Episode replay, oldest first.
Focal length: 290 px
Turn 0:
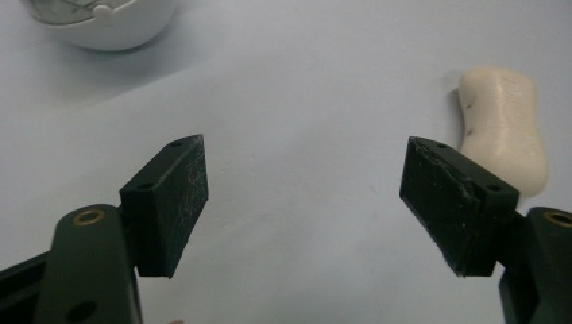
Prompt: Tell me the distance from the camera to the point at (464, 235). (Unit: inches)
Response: 3.0

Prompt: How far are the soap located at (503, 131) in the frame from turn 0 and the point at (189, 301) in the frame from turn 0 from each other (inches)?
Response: 7.9

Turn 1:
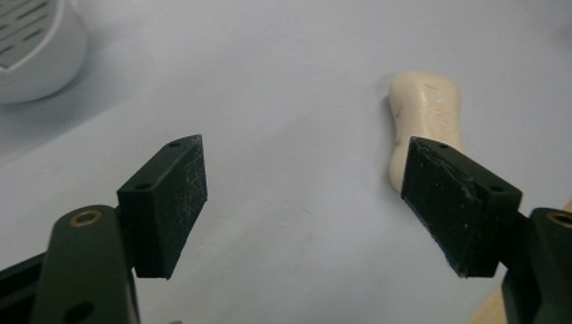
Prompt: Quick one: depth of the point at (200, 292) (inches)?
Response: 6.3

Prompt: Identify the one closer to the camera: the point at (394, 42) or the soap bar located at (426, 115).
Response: soap bar located at (426, 115)

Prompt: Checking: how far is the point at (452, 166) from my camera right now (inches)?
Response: 3.3

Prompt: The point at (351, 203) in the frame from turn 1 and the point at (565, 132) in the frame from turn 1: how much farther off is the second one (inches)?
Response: 1.8

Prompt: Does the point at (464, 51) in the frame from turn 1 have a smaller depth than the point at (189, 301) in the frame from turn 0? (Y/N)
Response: N

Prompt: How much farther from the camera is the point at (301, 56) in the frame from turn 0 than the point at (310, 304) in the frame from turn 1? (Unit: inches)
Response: 2.0

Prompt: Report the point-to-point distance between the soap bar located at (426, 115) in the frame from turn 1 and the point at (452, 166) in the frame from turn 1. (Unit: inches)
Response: 4.5

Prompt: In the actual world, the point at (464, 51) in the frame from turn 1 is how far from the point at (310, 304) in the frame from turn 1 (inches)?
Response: 9.5

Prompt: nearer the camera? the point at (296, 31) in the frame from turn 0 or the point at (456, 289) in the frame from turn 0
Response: point at (456, 289) in the frame from turn 0

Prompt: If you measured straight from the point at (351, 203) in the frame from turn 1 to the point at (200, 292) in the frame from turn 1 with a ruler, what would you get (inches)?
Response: 4.1

